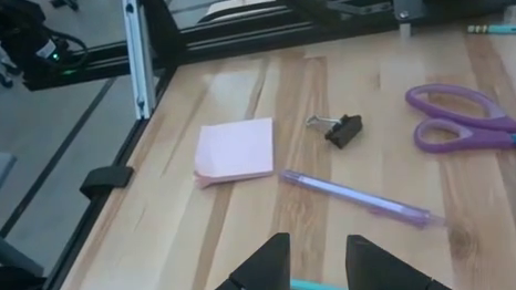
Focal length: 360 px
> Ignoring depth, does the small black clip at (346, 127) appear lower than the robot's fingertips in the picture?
no
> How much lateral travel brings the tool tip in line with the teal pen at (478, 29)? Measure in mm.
right: 196
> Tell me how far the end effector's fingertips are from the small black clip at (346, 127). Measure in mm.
232
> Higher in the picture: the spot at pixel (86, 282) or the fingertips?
the fingertips
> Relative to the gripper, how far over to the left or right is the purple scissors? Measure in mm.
right: 157
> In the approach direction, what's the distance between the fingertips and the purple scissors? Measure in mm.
191
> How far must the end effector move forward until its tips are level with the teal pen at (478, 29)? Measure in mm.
318
